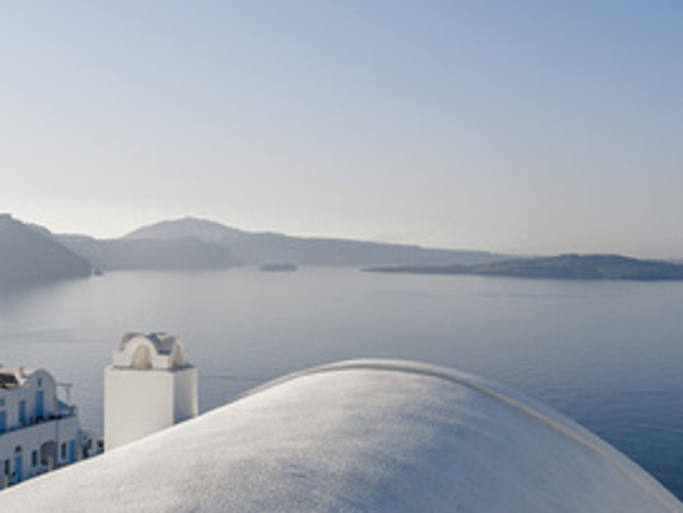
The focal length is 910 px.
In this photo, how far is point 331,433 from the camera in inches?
197

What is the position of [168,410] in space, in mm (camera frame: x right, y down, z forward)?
(-1612, 1440, 8331)

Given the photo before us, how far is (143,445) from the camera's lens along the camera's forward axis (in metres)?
5.13

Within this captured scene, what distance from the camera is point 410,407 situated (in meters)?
6.13

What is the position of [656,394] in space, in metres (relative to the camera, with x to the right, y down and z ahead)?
(16.64, 7.65, 54.80)

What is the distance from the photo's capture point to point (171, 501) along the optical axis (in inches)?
136

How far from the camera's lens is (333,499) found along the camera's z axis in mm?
3884

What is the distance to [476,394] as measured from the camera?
7307 mm

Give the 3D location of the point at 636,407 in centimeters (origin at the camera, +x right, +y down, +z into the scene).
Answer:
(1450, 779, 5088)

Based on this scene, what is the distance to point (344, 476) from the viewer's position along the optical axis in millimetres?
4231

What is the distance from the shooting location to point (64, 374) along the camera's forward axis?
5751cm

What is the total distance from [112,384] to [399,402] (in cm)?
317

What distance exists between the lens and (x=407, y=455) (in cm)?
491
